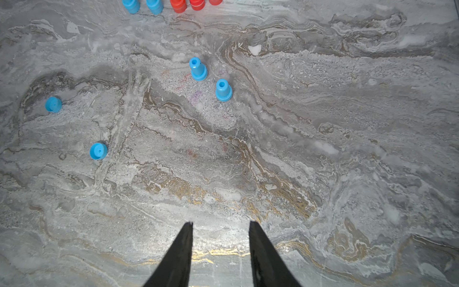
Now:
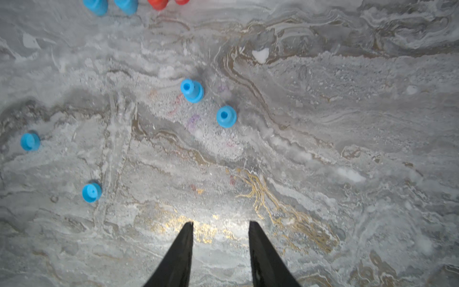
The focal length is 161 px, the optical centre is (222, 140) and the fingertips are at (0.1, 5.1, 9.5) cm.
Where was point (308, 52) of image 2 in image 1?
[291, 49]
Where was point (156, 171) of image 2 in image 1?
[159, 136]
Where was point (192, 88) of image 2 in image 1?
[198, 63]
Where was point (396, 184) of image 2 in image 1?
[364, 157]
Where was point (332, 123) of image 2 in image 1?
[310, 104]
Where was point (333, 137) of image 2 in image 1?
[310, 115]
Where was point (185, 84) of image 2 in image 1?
[192, 60]
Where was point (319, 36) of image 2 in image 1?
[300, 39]
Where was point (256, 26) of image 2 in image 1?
[252, 29]
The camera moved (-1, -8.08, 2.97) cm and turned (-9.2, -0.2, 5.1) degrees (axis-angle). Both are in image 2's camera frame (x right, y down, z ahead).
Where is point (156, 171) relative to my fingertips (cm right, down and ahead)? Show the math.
Same point in image 1: (159, 136)
Lens distortion: small
Without the rotation = (159, 136) rotated by (9.2, 0.2, -5.1) degrees = (157, 116)
Disparity in y = 116 - 171 = -55 px
Pixels from centre = 116 - 140 = -24 px
Depth = (focal length * move down - pixels from centre * move ahead) / disparity = (161 * (-8.08) - (-24) * 2.97) / (-55) = (-1300.88 - (-71.28)) / (-55) = -1229.6 / (-55) = 22.4 cm
Right of the camera ≈ -9.2 cm
Down from the camera ≈ 4.1 cm
From the fingertips = (right, down, depth) - fingertips = (-9.2, 4.1, 22.4) - (0.1, 5.1, 9.5) = (-9.3, -1.0, 12.9) cm
If I closed now, would that point be between the fingertips? no
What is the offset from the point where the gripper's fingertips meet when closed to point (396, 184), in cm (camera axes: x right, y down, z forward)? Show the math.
Same point in image 1: (364, 157)
Lens distortion: small
Without the rotation = (364, 157) rotated by (9.2, 0.2, -5.1) degrees = (365, 118)
Disparity in y = 118 - 184 = -66 px
Pixels from centre = 118 - 140 = -22 px
Depth = (focal length * move down - pixels from centre * move ahead) / disparity = (161 * (-8.08) - (-22) * 2.97) / (-66) = (-1300.88 - (-65.34)) / (-66) = -1235.54 / (-66) = 18.7 cm
Right of the camera ≈ 20.3 cm
Down from the camera ≈ 4.8 cm
From the fingertips = (right, down, depth) - fingertips = (20.3, 4.8, 18.7) - (0.1, 5.1, 9.5) = (20.2, -0.3, 9.2) cm
If I closed now, would that point be between the fingertips? no
